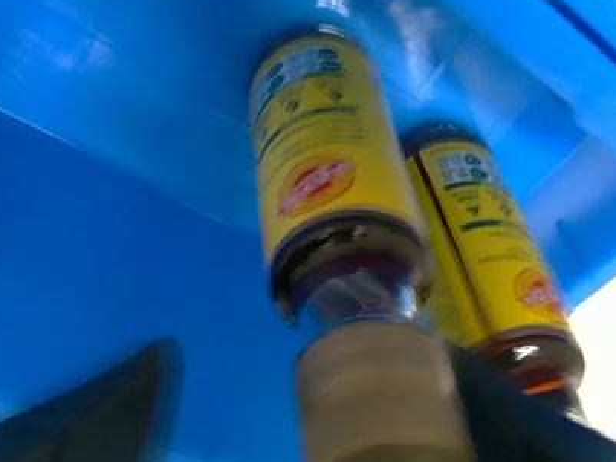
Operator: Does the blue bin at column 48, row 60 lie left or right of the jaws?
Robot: Easy: left.
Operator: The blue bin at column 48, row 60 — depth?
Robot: Roughly 19.6 cm from the viewpoint.
